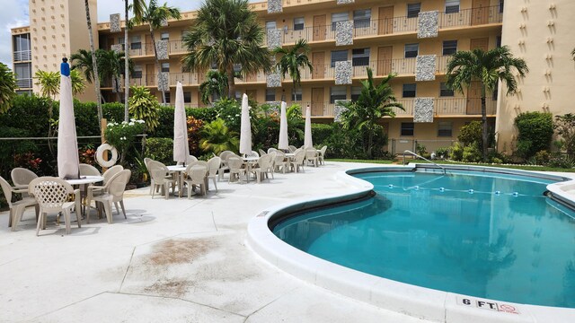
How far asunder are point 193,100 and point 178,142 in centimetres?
2530

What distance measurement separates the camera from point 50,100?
11.1 metres

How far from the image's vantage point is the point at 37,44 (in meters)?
34.9

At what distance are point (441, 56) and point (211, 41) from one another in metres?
16.3

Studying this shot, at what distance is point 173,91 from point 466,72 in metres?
26.1

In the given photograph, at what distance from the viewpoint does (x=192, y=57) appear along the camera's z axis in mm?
21688

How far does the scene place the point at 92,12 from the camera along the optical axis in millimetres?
36031

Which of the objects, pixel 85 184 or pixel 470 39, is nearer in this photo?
pixel 85 184

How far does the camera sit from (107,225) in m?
6.46

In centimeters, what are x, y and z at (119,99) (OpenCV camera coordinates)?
(-1567, -584, 3288)

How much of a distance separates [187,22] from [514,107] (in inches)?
1092

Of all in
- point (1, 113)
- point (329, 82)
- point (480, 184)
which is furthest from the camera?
point (329, 82)

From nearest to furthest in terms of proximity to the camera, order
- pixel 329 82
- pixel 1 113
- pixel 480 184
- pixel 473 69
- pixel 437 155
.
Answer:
1. pixel 1 113
2. pixel 480 184
3. pixel 473 69
4. pixel 437 155
5. pixel 329 82

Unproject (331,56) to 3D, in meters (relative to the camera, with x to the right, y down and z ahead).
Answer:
(3.63, -8.72, 29.28)

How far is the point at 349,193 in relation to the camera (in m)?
9.77

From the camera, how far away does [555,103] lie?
21328mm

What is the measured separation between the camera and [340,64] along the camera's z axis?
2725cm

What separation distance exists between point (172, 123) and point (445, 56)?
19834 mm

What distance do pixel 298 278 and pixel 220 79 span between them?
2526 centimetres

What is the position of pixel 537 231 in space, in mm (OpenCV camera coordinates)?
(5643, 1570, 7926)

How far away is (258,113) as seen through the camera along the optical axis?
22.0 m

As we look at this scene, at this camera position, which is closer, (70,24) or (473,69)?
(473,69)
